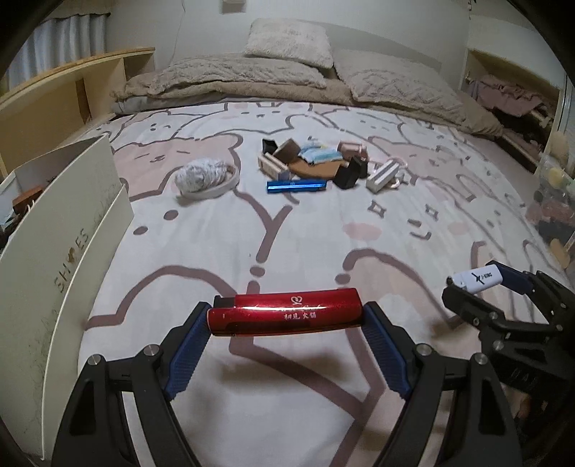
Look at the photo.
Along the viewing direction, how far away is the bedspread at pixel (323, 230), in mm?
236 millimeters

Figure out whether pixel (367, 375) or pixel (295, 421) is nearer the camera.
pixel (295, 421)

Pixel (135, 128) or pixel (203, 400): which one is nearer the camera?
pixel (203, 400)

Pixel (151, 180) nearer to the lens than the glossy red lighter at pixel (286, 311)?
no

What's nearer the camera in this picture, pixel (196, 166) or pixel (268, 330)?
pixel (268, 330)

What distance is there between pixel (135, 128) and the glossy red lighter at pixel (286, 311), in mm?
677 millimeters

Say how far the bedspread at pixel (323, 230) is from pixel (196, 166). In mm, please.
176 millimeters

